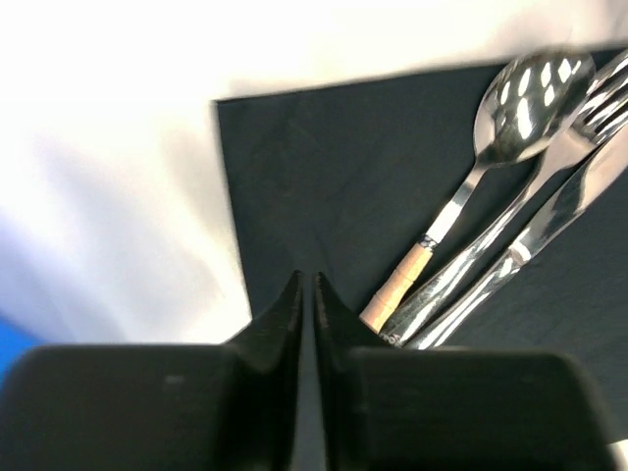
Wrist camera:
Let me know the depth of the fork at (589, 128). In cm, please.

16.7

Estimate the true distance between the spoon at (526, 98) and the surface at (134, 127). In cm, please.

16.5

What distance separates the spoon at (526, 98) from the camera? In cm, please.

15.1

